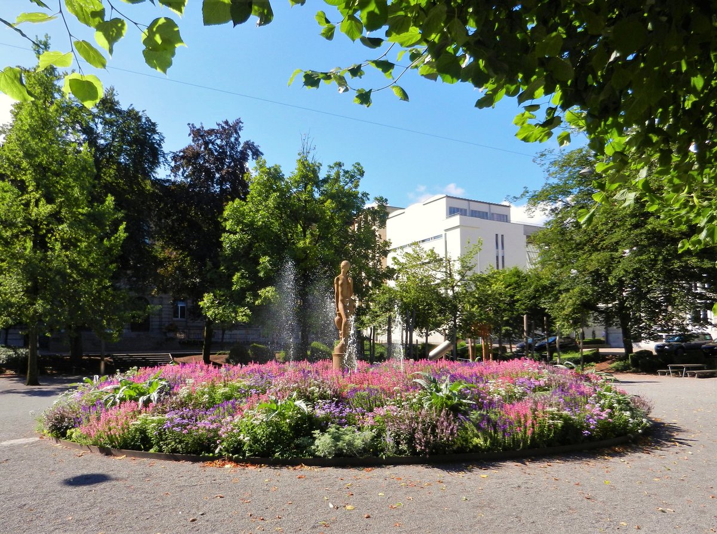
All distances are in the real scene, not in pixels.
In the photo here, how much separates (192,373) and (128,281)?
23657 millimetres

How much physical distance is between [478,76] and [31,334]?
22120 mm

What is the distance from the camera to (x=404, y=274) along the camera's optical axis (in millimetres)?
28109

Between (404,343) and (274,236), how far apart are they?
12.8m

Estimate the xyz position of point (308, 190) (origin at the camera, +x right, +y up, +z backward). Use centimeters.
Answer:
(-256, 386, -2641)

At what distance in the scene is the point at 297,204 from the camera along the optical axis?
26.0 metres

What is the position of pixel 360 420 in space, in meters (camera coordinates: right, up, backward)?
(0.03, -2.46, -8.33)

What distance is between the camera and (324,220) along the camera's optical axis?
1005 inches

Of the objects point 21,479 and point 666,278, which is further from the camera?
point 666,278

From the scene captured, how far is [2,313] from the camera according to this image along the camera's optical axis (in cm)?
1889

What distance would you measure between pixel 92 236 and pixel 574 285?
926 inches

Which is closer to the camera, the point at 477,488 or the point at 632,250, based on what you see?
the point at 477,488

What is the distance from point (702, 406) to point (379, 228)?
1778cm

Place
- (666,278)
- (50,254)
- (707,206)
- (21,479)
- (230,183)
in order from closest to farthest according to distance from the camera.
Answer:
(707,206) < (21,479) < (50,254) < (666,278) < (230,183)

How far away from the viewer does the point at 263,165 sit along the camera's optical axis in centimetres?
2666

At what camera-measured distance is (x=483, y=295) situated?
26828 millimetres

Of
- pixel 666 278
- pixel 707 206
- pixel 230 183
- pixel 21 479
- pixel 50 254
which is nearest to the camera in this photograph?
pixel 707 206

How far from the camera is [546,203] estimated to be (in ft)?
103

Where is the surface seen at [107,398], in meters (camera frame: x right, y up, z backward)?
(-4.65, -2.43, -9.65)

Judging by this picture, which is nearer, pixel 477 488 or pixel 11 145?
pixel 477 488

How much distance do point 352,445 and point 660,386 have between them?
53.6 feet

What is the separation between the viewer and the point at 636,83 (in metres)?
3.23

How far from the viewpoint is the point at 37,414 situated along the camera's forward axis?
11.5m
